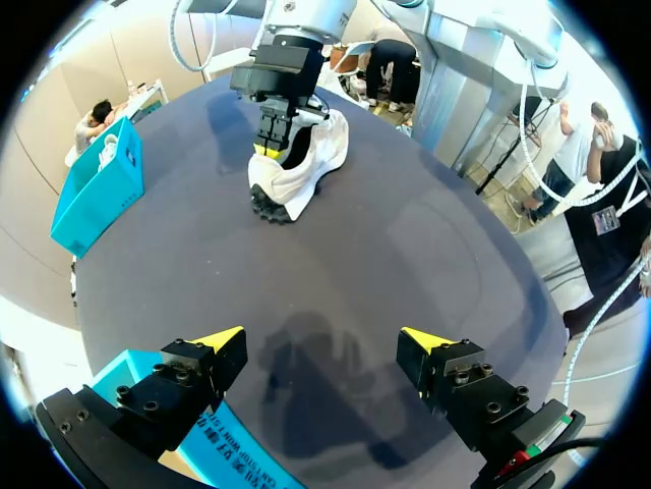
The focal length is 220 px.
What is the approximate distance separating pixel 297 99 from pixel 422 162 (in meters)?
0.35

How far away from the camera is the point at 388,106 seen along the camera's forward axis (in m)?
1.98

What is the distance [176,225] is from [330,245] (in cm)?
29.8

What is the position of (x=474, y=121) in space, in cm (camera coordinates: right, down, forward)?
(53.4, -45.1, 52.0)

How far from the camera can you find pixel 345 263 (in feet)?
1.07

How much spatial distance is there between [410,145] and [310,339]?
19.18 inches

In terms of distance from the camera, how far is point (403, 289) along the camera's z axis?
309mm

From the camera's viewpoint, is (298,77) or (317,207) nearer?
(298,77)

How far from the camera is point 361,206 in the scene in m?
0.37

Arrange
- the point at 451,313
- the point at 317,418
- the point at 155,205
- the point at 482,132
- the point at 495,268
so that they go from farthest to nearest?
the point at 482,132 > the point at 155,205 > the point at 495,268 > the point at 451,313 > the point at 317,418

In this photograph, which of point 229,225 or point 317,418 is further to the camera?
point 229,225

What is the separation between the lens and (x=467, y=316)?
29.0cm

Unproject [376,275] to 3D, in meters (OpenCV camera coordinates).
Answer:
(0.081, 0.039, 0.318)

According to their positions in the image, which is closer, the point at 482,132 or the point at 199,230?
the point at 199,230

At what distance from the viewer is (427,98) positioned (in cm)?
61.0

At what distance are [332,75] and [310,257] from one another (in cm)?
132.8

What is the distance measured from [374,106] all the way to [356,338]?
245.0cm

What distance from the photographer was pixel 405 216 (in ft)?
1.20

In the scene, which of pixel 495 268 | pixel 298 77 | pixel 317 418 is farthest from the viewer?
pixel 495 268

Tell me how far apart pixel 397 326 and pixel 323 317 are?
107mm

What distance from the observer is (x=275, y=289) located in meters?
0.30

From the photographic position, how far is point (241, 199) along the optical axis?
14.66 inches

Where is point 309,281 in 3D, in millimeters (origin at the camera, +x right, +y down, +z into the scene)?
(-20, 47, 311)
